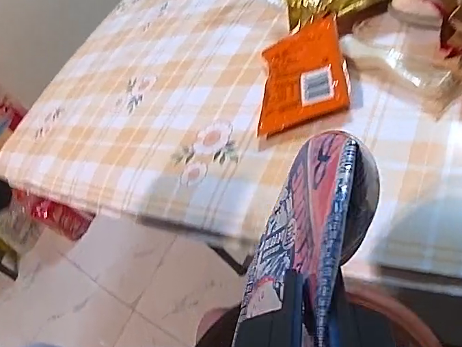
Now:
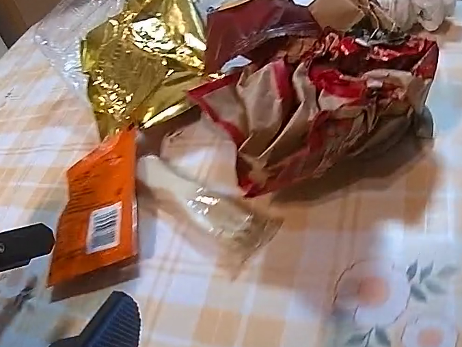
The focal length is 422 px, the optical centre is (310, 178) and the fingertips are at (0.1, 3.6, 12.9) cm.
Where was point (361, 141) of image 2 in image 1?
out of view
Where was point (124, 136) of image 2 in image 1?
[321, 21]
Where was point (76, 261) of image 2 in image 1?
[289, 113]
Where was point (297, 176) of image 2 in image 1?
out of view
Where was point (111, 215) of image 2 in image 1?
[322, 76]
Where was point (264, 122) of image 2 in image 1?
out of view
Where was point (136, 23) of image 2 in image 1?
out of view
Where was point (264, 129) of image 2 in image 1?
out of view
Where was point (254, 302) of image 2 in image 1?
[457, 135]
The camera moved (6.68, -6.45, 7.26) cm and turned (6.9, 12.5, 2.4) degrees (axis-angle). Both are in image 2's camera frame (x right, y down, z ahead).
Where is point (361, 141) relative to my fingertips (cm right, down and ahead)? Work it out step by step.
Same point in image 1: out of view, so can't triangulate
Estimated depth ≈ 23.2 cm
Right of the camera = (x − centre x) × depth ÷ focal length = (361 − 310) × 23.2 ÷ 422 = 2.8 cm
Down from the camera = (y − centre y) × depth ÷ focal length = (141 − 178) × 23.2 ÷ 422 = -2.0 cm
From the fingertips = (right, down, depth) − fingertips = (2.8, -2.0, 23.2) − (0.1, 3.6, 12.9) = (2.7, -5.6, 10.3) cm
Would the fingertips close on that exact spot? no
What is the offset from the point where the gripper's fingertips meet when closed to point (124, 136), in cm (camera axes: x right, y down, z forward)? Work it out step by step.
Same point in image 1: (321, 21)
Lens distortion: too large to triangulate
Estimated depth ≈ 30.4 cm
Right of the camera ≈ -14.4 cm
Down from the camera ≈ -3.3 cm
From the fingertips = (right, down, depth) − fingertips = (-14.4, -3.3, 30.4) − (0.1, 3.6, 12.9) = (-14.5, -6.9, 17.5) cm
Would the fingertips close on that exact spot? no
